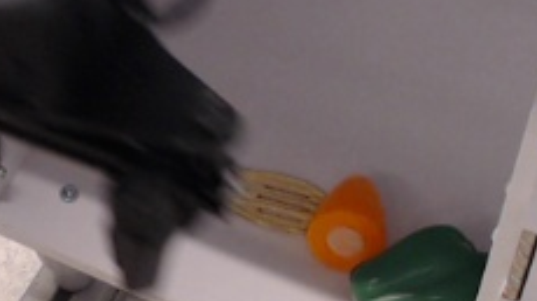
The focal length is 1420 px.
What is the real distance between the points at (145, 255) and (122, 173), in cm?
2.1
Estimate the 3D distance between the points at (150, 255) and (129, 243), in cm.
0.6
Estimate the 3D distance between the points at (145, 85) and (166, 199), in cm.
2.6
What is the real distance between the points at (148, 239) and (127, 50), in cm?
4.4
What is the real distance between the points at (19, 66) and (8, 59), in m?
0.003
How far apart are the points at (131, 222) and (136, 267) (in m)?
0.022
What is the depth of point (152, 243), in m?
0.326
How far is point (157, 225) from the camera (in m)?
0.318
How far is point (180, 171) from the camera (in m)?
0.314
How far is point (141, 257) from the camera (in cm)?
33.5
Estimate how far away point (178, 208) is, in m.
0.319
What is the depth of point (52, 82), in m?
0.301
